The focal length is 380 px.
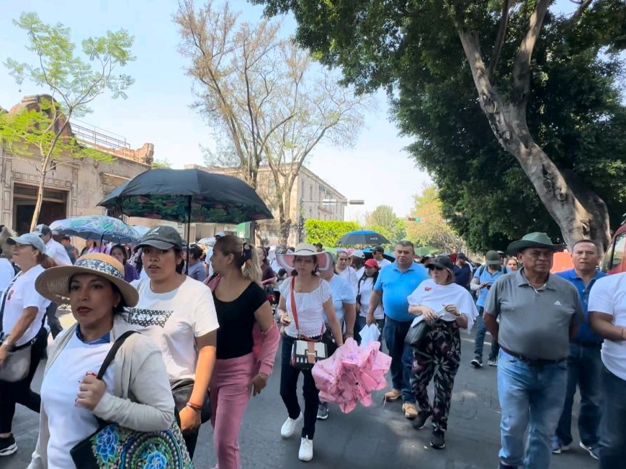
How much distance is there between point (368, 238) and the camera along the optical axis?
13046 mm

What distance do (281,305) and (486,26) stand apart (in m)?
9.84

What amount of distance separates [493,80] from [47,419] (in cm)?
1107

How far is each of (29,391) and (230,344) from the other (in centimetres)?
195

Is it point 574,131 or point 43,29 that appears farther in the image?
point 43,29

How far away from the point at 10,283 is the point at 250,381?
7.37 ft

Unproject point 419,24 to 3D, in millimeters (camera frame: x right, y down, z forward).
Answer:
(2585, -5103, 9198)

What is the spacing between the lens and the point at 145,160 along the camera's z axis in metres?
25.1

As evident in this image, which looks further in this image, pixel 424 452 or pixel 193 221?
pixel 193 221

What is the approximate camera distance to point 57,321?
653cm

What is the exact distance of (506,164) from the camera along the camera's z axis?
40.7 ft

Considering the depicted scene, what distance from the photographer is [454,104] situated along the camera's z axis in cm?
1204

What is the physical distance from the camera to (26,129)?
15256 mm

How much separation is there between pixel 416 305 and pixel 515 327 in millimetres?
1350

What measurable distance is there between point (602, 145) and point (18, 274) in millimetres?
13628

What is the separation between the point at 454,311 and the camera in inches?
152

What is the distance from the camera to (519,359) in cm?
288

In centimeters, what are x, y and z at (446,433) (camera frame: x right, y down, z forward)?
(139, 207, 394)

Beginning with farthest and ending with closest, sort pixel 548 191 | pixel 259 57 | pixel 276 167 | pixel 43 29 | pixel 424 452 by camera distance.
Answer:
pixel 276 167
pixel 259 57
pixel 43 29
pixel 548 191
pixel 424 452

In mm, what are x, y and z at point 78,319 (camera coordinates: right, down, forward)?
(-1048, 382, 1722)

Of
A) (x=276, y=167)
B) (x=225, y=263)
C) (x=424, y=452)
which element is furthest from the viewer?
(x=276, y=167)

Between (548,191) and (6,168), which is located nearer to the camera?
(548,191)

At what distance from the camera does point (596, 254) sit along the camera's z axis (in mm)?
3669
